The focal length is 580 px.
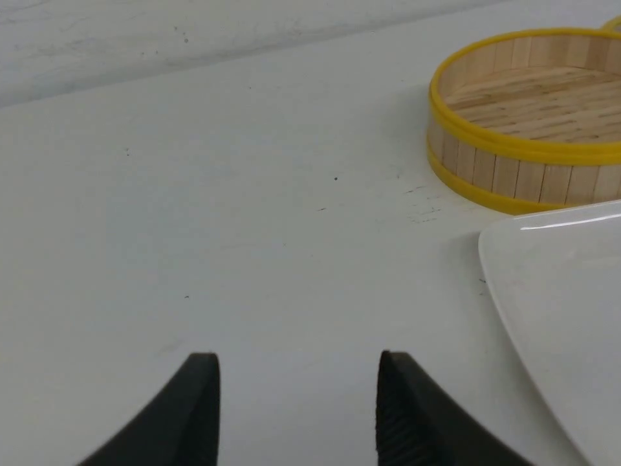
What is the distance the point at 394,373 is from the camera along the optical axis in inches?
4.15

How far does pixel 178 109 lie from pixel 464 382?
0.487m

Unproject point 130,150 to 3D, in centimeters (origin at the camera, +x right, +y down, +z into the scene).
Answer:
(-19.8, -9.1, 63.8)

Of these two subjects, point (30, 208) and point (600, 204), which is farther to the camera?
point (30, 208)

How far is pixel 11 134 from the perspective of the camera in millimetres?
704

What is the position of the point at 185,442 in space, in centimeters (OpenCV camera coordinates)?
(-1.9, 3.1, 8.7)

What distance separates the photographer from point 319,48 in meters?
0.794

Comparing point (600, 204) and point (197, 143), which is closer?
point (600, 204)

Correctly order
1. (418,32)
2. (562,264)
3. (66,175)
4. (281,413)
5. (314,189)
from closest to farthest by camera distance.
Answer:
(281,413)
(562,264)
(314,189)
(66,175)
(418,32)

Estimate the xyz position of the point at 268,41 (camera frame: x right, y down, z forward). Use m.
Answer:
(-0.059, -0.266, 0.814)

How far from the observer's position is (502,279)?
421mm

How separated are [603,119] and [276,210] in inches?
11.58

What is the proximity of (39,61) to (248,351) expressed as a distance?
56.3cm

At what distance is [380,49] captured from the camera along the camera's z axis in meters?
0.767

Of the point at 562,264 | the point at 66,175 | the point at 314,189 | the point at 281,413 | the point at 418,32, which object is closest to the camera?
the point at 281,413

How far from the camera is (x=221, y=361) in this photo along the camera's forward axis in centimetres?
39.9

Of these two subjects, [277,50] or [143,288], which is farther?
[277,50]

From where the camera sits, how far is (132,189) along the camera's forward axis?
22.73 inches

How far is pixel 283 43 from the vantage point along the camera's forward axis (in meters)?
0.821

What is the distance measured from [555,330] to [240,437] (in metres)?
0.210

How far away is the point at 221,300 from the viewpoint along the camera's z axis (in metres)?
0.444

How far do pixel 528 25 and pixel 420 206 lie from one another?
40.0cm

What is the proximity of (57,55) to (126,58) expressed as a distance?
0.289 feet
